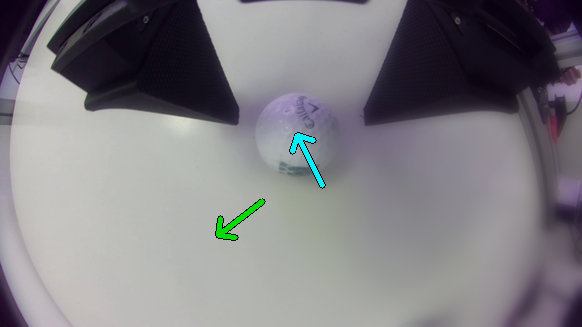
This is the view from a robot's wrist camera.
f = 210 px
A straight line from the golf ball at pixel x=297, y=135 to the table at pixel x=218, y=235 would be 9cm long.
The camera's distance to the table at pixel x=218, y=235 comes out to 13cm.
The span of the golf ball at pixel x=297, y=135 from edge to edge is 4cm.
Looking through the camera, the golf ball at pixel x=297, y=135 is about 9cm away.
